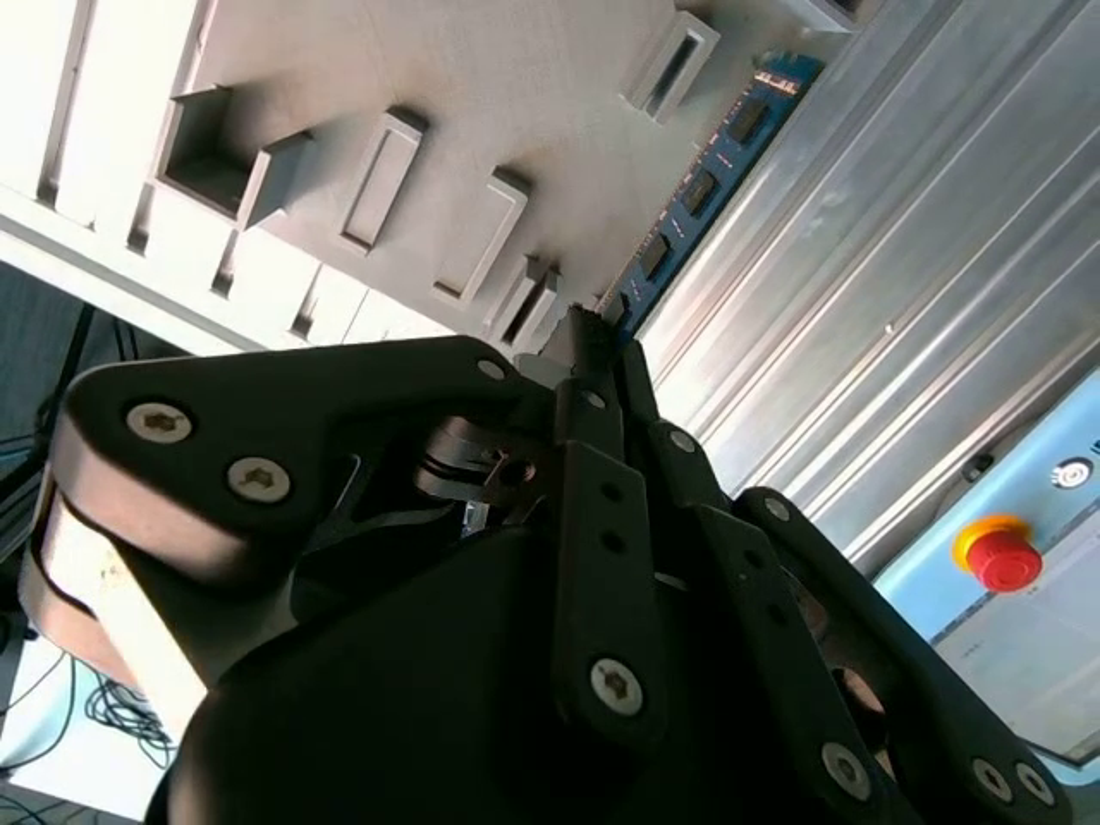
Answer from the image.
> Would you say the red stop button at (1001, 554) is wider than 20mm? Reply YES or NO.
YES
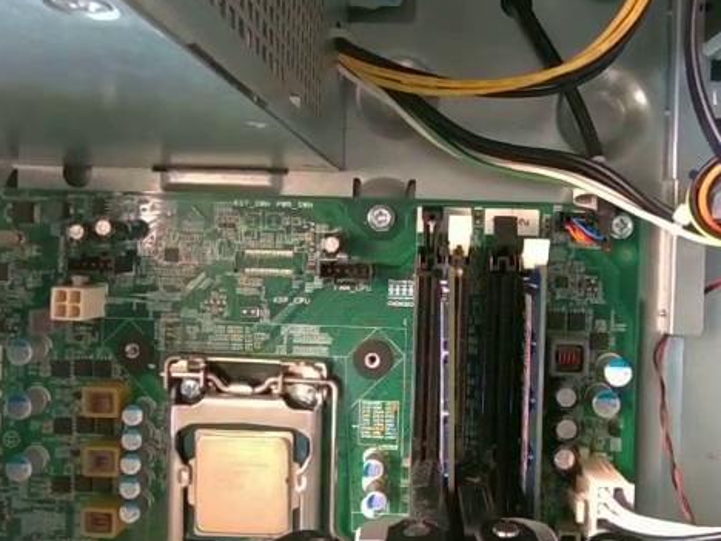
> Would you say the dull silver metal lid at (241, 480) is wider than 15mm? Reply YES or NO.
YES
